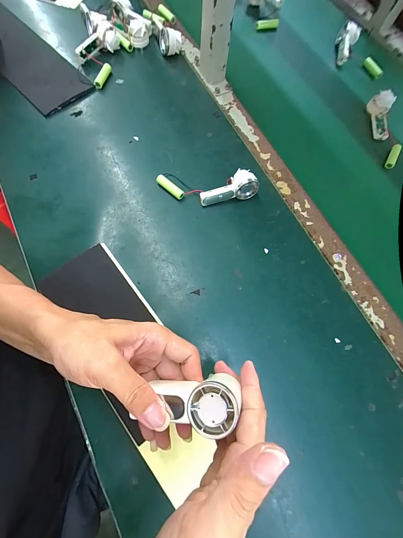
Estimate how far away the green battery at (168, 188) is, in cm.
40.9
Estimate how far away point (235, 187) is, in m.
0.38
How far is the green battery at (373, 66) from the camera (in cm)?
51.4
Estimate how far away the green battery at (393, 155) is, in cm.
45.3
